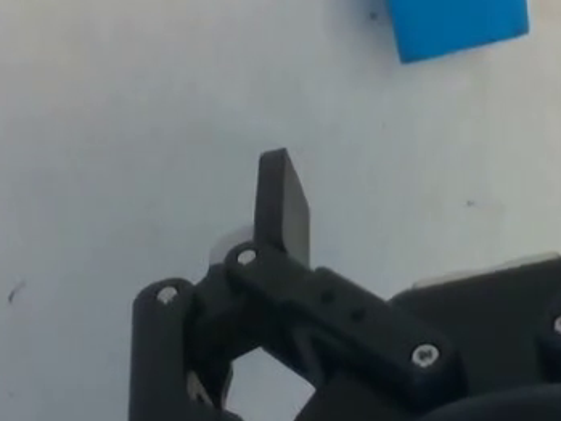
1. Estimate the camera's range to the surface at (417,39). Tell me briefly.
0.359 m, roughly.
2. Give me the depth of the surface at (225,208). Tell me briefly.
About 0.459 m from the camera.
3. Quick sanity check: the surface at (248,140) more than 0.8 m out from the camera? Return a boolean.
false
4. The surface at (60,320) or the surface at (100,21): which one is farther away from the camera? Tell me briefly.
The more distant is the surface at (60,320).
5. How far does the camera sit from the surface at (159,212)? Tell me briefly.
0.460 m.
